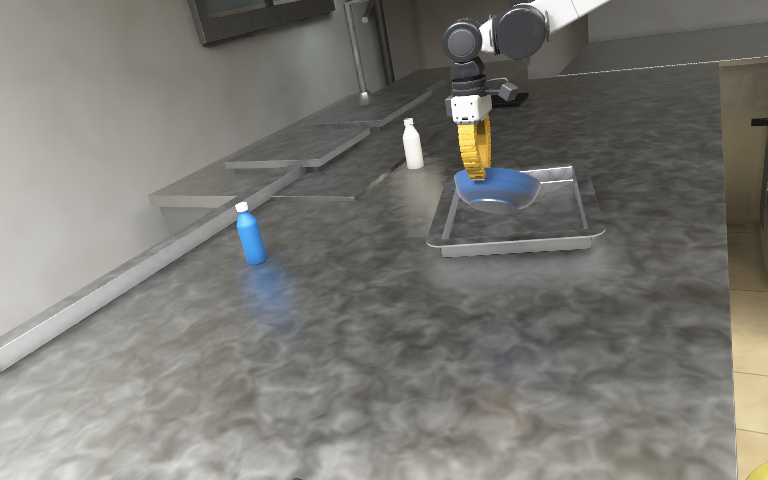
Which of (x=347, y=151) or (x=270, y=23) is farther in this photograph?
(x=270, y=23)

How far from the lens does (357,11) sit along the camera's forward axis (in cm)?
396.9

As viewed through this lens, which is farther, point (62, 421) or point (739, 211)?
point (739, 211)

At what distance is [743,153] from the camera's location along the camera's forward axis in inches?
116.32

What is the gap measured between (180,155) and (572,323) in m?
2.123

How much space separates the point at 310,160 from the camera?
2.187 metres

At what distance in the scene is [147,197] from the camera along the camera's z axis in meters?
2.520

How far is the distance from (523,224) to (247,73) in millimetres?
2063

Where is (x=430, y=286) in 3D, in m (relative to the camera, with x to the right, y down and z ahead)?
(0.104, 0.104, 1.297)

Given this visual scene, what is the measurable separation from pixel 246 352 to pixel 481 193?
57.7 centimetres

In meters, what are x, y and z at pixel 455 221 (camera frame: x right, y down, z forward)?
(0.196, -0.051, 1.587)

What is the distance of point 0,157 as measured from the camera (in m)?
1.984

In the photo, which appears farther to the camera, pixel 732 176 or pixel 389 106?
pixel 732 176

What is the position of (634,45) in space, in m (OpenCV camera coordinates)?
(1.554, -1.206, 3.585)

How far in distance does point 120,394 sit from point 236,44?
2.259 meters

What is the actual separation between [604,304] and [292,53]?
2.728 metres

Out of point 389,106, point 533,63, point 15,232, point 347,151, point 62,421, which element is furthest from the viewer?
point 533,63

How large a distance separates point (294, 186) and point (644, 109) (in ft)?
4.566

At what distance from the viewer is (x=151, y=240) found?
2.548 m

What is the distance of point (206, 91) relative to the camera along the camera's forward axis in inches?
109.98

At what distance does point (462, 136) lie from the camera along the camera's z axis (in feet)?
3.506

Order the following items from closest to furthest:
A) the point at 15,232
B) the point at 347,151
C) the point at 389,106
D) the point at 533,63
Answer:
1. the point at 15,232
2. the point at 347,151
3. the point at 389,106
4. the point at 533,63

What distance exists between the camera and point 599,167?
1.780m
